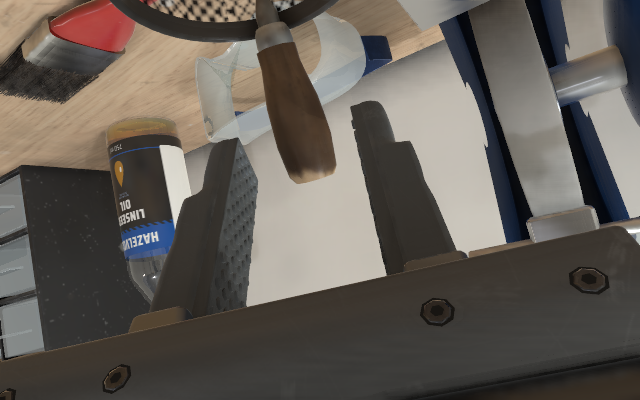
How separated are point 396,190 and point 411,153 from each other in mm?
15

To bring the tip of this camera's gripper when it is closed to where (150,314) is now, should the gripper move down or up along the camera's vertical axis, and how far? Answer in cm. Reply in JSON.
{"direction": "down", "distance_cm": 4.3}

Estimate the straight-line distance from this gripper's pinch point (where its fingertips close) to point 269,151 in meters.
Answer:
0.416

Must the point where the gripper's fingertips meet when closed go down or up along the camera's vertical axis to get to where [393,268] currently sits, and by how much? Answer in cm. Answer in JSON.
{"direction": "down", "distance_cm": 3.3}

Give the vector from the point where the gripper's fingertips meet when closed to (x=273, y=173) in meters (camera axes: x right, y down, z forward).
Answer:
(-0.053, -0.015, 0.406)

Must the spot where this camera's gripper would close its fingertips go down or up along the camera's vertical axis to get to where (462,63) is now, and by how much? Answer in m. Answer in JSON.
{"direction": "up", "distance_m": 0.063}

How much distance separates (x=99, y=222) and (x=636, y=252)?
61.5cm

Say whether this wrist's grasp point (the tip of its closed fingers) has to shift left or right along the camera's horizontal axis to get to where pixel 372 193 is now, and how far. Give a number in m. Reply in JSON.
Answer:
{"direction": "right", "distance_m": 0.019}

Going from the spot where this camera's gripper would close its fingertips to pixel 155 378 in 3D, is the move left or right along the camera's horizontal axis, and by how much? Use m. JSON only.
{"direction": "left", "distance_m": 0.019}

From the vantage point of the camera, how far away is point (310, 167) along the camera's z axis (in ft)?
0.522

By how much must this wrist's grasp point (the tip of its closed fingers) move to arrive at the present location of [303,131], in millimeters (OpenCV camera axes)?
(1, -5, 3)

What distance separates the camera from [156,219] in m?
0.433

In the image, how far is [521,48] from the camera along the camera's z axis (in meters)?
0.178

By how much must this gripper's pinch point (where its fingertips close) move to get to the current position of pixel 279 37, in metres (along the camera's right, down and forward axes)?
(-0.008, -0.038, 0.001)

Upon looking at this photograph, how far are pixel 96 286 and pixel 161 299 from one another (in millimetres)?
522

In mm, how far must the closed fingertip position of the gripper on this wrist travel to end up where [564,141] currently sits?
110

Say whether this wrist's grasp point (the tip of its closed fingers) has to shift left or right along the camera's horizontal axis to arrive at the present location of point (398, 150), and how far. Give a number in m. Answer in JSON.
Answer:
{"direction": "right", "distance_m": 0.027}

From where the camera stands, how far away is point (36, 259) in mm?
496

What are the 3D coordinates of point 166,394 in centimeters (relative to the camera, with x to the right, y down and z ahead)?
(-2.2, 2.8, 6.4)

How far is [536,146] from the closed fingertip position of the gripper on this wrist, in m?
0.102
